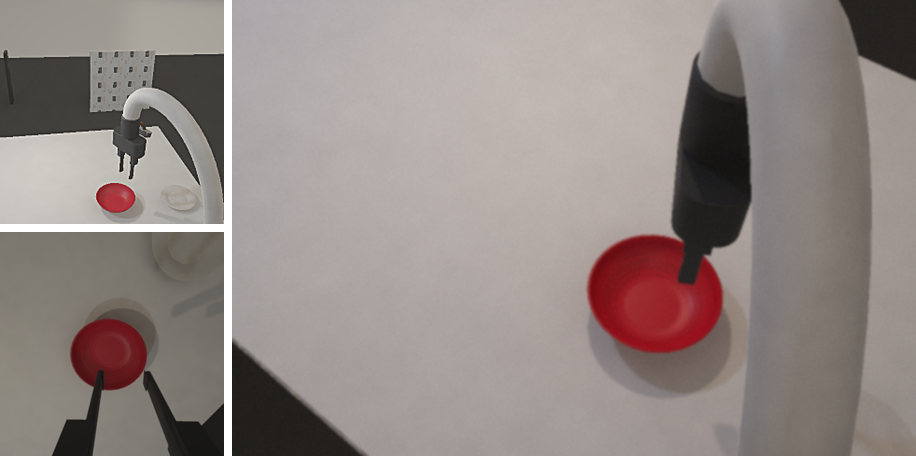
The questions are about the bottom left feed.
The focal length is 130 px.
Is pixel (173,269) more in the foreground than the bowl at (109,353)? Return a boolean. true
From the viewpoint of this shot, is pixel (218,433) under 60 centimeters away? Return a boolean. false
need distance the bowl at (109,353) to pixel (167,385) Looks like 0.17 meters.
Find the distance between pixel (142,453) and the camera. Close to 0.42 meters.
